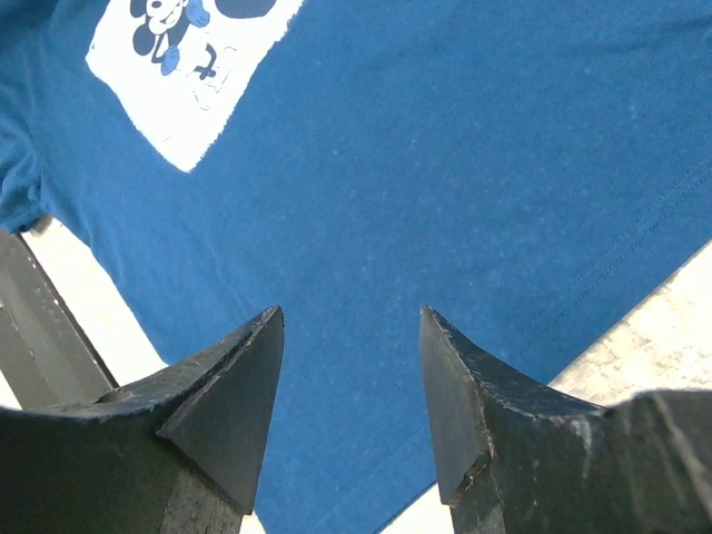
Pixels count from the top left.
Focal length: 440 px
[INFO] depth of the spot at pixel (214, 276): 0.314 meters
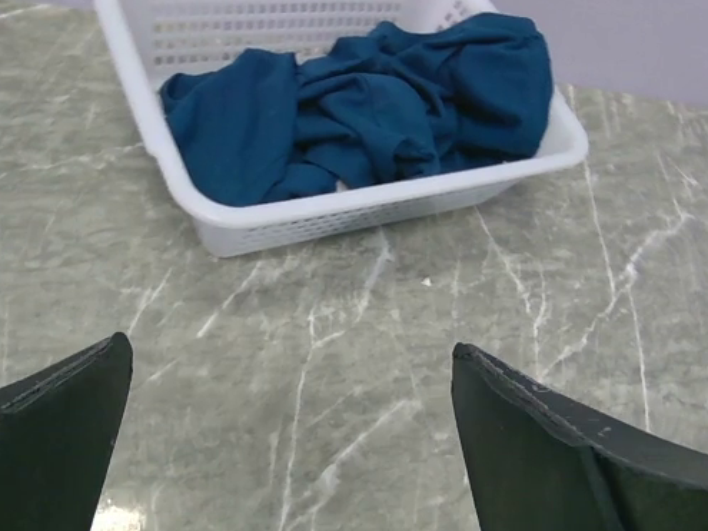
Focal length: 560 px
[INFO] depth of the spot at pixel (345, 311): 0.436 meters
